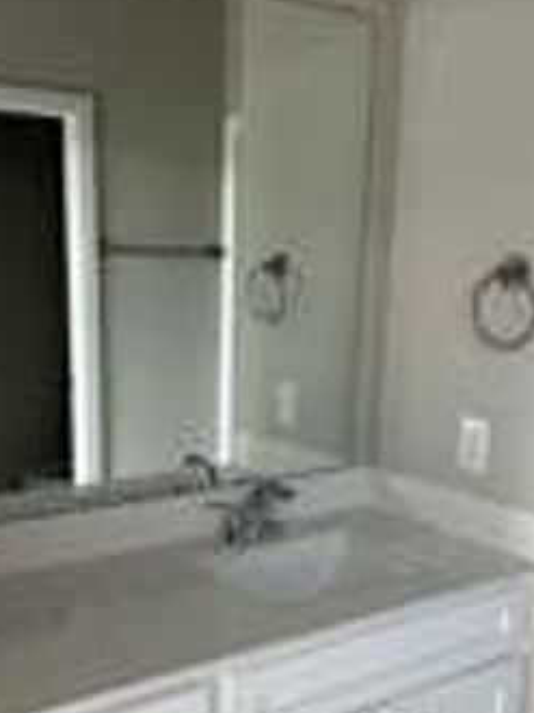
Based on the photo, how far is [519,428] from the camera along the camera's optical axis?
2.13 m

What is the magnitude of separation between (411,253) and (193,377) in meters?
0.60

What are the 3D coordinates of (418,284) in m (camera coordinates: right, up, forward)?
(0.35, 0.17, 2.37)

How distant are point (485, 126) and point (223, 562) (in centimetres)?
107

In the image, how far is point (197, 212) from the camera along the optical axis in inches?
86.4

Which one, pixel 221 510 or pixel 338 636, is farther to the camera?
pixel 221 510

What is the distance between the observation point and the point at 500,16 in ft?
7.06

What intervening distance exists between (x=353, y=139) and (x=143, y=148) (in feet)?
1.90

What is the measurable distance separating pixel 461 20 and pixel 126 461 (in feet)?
3.88

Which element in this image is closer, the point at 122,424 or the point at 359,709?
the point at 359,709

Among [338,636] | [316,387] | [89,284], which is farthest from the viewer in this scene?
[316,387]

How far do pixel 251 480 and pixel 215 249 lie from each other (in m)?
0.52

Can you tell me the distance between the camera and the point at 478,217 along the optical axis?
222 cm

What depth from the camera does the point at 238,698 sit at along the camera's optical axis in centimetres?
156

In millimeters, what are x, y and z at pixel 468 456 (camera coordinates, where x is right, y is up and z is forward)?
(451, -227, 2248)

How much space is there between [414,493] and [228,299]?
25.2 inches

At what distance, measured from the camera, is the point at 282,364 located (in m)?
2.39

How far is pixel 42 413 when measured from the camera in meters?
1.94

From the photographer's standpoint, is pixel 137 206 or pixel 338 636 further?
pixel 137 206

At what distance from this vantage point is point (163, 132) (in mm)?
2113

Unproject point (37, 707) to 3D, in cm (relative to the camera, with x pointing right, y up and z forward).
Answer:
(-31, -48, 132)

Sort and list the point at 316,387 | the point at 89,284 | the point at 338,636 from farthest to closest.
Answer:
the point at 316,387
the point at 89,284
the point at 338,636

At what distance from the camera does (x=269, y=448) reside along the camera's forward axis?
236 centimetres
